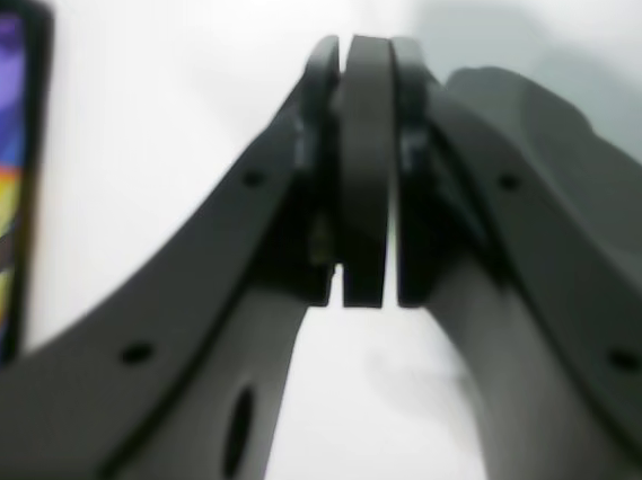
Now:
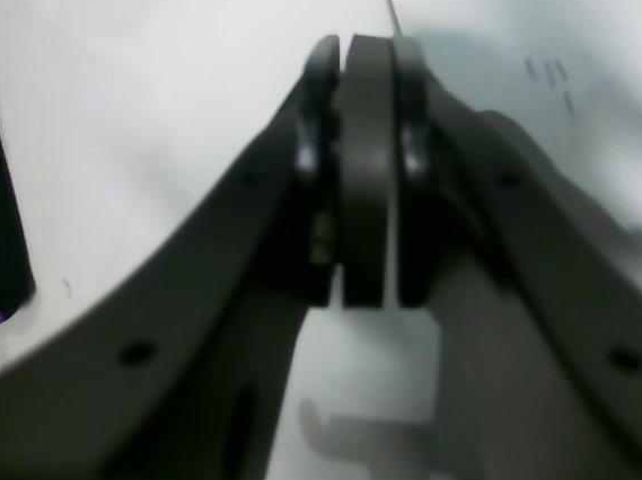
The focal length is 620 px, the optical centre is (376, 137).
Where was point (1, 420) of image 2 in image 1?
on the gripper
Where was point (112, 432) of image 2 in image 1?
on the gripper
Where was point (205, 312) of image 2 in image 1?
on the gripper
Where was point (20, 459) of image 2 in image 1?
on the gripper
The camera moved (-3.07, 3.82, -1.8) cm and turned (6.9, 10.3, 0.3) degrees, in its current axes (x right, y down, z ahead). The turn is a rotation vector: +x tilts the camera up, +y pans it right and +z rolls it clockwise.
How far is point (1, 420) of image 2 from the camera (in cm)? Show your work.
In image 1: it moves with the camera, so can't triangulate
Depth ≈ 5.0 cm
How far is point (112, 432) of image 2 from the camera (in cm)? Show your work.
In image 1: it moves with the camera, so can't triangulate
Depth ≈ 5.0 cm
